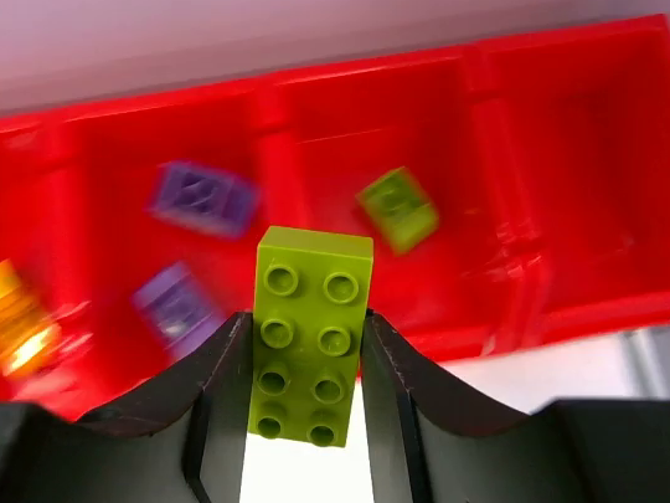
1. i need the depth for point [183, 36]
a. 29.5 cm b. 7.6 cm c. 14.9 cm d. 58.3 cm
a.
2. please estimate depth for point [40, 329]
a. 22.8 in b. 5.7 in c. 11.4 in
c.
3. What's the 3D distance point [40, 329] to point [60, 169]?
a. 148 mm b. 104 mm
b.
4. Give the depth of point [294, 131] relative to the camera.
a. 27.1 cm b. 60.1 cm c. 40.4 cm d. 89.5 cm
a.
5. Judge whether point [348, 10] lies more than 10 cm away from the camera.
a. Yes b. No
a.
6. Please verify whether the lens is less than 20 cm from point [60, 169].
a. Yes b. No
b.
